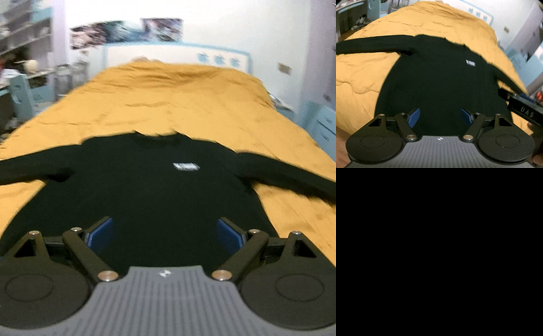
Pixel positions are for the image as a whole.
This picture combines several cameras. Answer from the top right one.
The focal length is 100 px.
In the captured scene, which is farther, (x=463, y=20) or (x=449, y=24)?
(x=463, y=20)

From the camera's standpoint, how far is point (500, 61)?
0.836m

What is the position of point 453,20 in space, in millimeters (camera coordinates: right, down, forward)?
(233, -1083, 1253)

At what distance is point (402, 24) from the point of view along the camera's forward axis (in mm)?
640

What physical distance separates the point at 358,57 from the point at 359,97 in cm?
20.8

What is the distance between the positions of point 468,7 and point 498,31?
83.6 cm

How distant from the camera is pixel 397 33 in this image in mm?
541

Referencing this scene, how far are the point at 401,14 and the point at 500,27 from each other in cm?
194.6

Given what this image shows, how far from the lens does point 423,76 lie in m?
0.356

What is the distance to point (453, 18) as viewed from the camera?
1.275 meters

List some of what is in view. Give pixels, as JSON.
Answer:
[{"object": "black sweater", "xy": [439, 80]}]

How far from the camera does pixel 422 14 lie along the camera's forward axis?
1.000 m

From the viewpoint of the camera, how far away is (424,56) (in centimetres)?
42.8

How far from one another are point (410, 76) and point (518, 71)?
200.1 cm

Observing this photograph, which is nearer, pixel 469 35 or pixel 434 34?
pixel 434 34

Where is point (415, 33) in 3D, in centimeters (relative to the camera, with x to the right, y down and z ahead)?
(-17.4, -39.5, 60.4)

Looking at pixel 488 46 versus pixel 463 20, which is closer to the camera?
pixel 488 46

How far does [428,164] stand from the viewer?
43 mm
